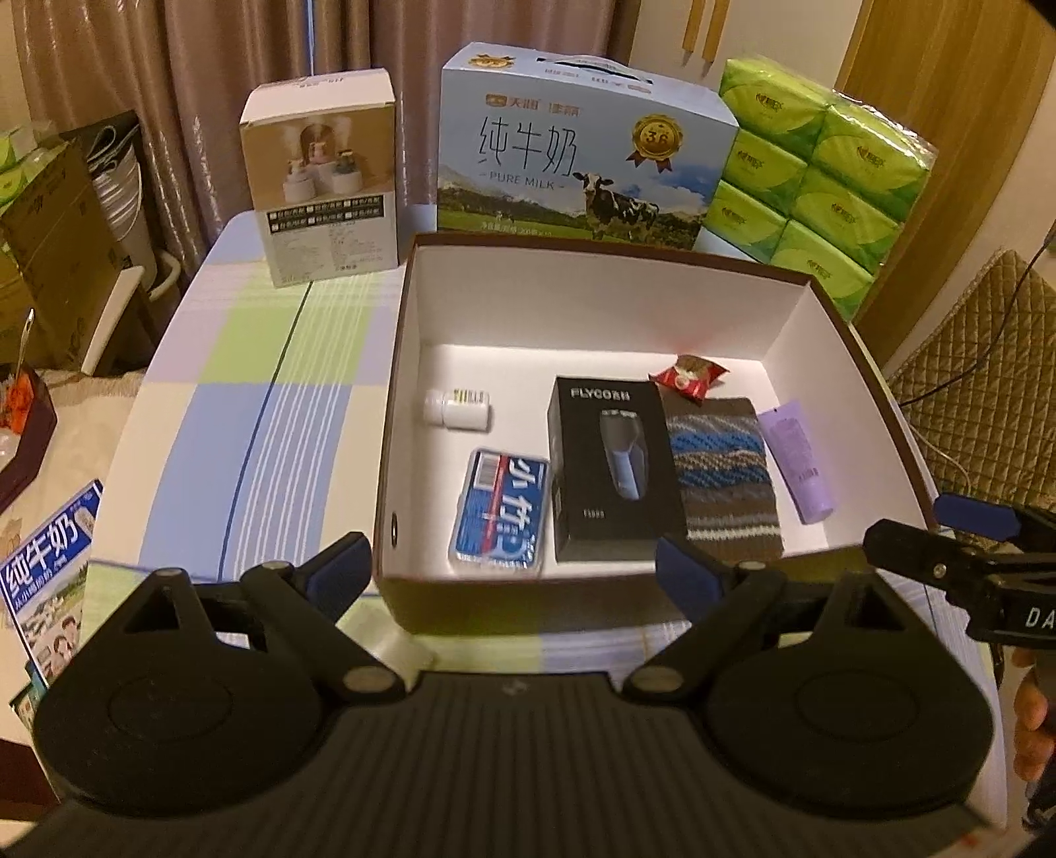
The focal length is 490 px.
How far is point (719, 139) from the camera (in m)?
0.37
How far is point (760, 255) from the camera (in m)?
0.56
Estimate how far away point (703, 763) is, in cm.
4.3
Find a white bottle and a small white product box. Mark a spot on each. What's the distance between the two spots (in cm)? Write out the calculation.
White bottle: pixel (460, 409), depth ≈ 35.7 cm
Small white product box: pixel (317, 138), depth ≈ 33.2 cm
Gap in the image plane ≈ 25.4 cm
Depth gap = 35.7 - 33.2 = 2.5 cm
Distance = √(gap in the image plane² + depth gap²) = √(25.4² + 2.5²) = 25.5 cm
